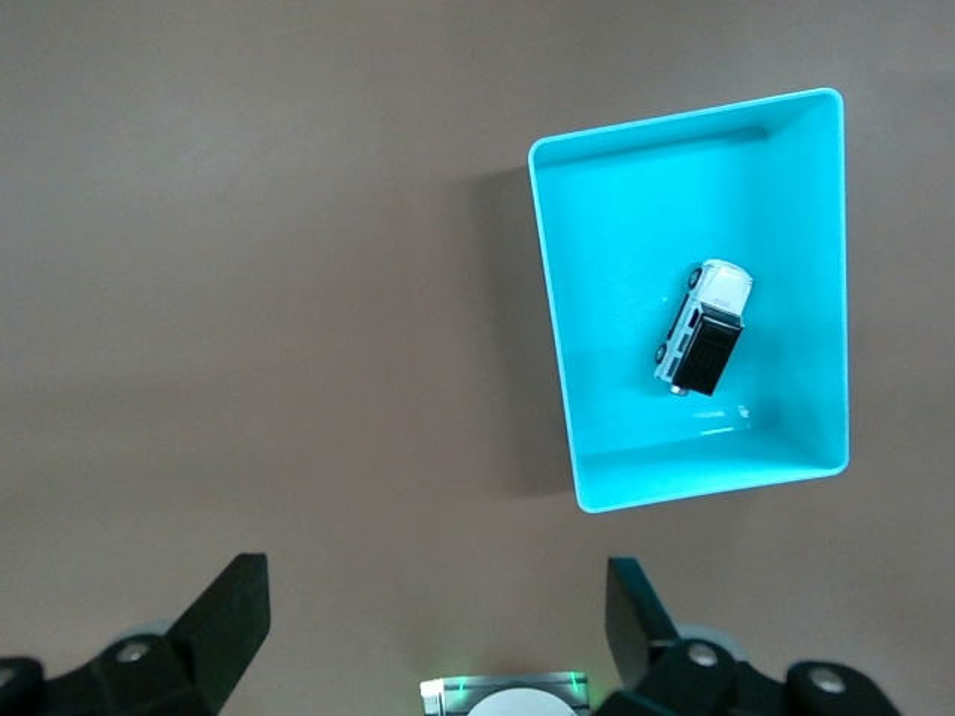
How wide must the gripper open to fit around the jeep at (700, 330) in centimeters? 6.1
What's the end-to-end length of the jeep at (700, 330) in centimeters? 13.0
The jeep at (700, 330) — depth in centimeters? 52.8
